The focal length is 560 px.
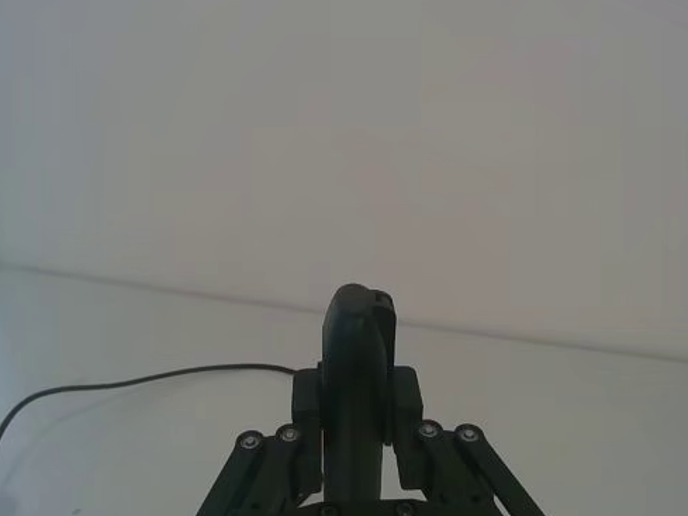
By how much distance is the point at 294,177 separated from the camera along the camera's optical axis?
22.82 inches

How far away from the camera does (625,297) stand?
51.0 cm

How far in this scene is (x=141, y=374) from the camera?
0.55 meters

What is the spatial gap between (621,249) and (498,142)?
5.67 inches

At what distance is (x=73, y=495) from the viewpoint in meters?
0.41

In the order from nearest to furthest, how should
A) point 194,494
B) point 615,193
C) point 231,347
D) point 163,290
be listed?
point 194,494
point 615,193
point 231,347
point 163,290

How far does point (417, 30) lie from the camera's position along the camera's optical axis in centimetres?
47.2

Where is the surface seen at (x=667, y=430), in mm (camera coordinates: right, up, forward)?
(246, -132, 415)

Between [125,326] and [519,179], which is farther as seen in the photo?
[125,326]

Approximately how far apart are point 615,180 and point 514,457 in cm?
24.4

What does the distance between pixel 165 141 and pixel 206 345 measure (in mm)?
233

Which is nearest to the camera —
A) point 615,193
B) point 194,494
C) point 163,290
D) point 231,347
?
point 194,494

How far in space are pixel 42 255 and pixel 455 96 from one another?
2.071 feet

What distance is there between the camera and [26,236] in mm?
787

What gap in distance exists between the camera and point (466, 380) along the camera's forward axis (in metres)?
0.50

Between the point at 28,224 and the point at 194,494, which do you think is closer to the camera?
the point at 194,494

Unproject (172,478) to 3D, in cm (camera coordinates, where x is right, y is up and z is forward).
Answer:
(-13.3, -17.2, 41.8)

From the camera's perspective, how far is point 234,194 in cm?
61.9

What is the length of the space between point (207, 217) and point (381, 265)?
216 mm

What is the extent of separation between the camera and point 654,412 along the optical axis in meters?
0.43

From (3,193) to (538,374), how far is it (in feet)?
2.39

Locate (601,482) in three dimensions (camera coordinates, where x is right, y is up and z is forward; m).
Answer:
(0.179, -0.157, 0.379)

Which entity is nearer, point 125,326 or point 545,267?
point 545,267
